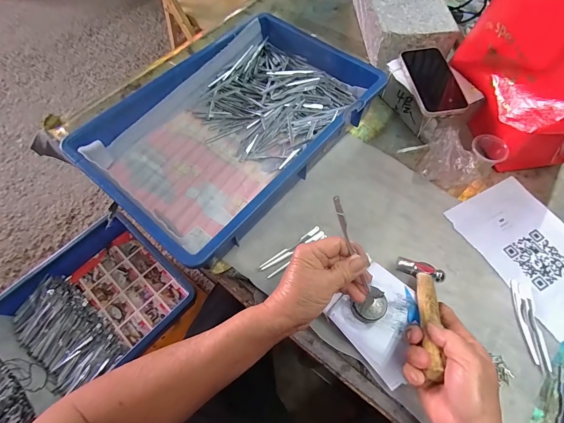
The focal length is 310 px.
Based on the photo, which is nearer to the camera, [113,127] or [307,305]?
[307,305]

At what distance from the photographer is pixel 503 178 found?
0.48m

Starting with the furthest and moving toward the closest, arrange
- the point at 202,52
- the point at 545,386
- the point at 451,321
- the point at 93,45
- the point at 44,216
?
the point at 93,45, the point at 44,216, the point at 202,52, the point at 545,386, the point at 451,321

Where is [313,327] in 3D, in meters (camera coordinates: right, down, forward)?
(0.039, 0.142, 0.376)

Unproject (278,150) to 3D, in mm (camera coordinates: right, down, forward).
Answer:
(-5, -101, 510)

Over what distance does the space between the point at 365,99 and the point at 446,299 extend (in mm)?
309

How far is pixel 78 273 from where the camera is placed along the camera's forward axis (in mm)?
692

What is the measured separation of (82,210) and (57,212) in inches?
3.35

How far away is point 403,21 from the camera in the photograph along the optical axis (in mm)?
542

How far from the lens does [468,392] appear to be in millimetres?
248

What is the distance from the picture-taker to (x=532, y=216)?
17.57 inches

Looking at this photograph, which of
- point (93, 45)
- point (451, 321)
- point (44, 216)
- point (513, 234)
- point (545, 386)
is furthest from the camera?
point (93, 45)

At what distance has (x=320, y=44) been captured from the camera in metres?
0.54

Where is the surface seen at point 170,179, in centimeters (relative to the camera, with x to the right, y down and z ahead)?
(-17.4, -5.1, 49.5)

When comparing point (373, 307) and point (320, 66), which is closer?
point (373, 307)

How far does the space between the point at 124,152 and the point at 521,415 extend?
63.6 centimetres

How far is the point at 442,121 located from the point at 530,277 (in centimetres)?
25.9

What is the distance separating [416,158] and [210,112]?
0.36 m

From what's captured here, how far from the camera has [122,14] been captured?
1.42 metres

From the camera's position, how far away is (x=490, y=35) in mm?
413

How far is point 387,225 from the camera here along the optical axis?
1.482 ft

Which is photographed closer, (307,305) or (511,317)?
(307,305)

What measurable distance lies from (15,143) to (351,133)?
1257 mm
